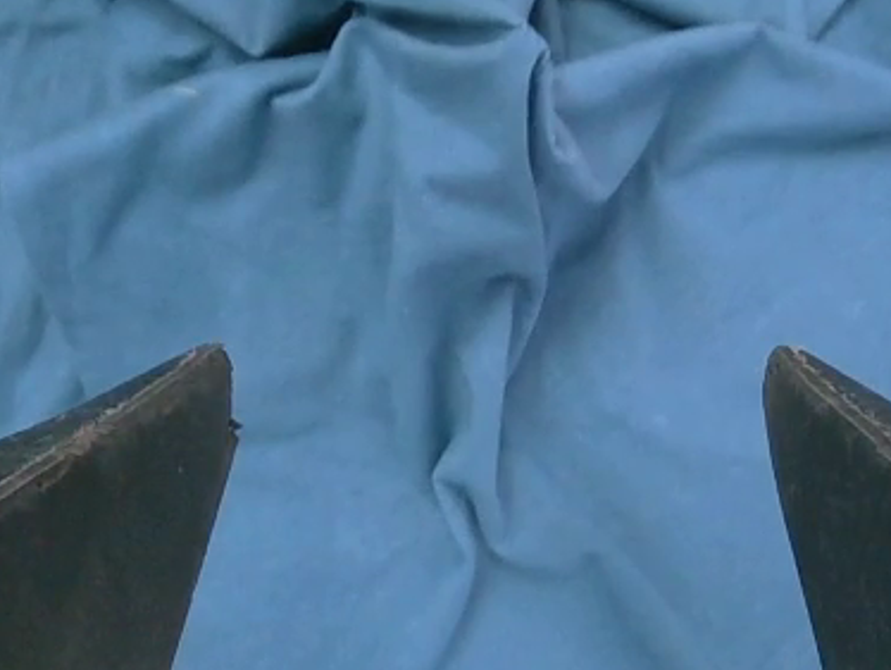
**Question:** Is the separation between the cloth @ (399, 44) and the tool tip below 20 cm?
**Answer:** Yes

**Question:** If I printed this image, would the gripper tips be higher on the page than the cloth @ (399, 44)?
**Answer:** No

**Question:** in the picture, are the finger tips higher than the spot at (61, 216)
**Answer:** No

